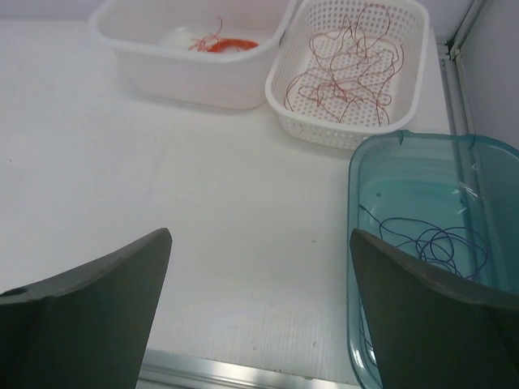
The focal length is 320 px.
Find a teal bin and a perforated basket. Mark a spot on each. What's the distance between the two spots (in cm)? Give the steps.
Teal bin: pixel (435, 194), depth: about 50.5 cm
Perforated basket: pixel (316, 125), depth: about 47.4 cm
Offset across the image: about 22.2 cm
Depth offset = 50.5 - 47.4 = 3.1 cm
Straight-line distance = sqrt(offset across the image^2 + depth offset^2) = sqrt(22.2^2 + 3.1^2) = 22.4 cm
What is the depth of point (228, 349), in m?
0.421
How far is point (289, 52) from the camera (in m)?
0.585
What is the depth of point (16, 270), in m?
0.496
